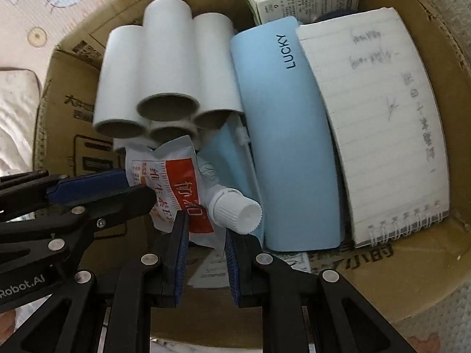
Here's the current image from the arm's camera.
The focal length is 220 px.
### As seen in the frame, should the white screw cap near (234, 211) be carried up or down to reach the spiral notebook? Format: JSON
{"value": "up"}

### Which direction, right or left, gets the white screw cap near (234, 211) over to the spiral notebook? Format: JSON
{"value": "right"}

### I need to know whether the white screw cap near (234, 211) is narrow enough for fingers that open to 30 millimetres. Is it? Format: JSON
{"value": true}

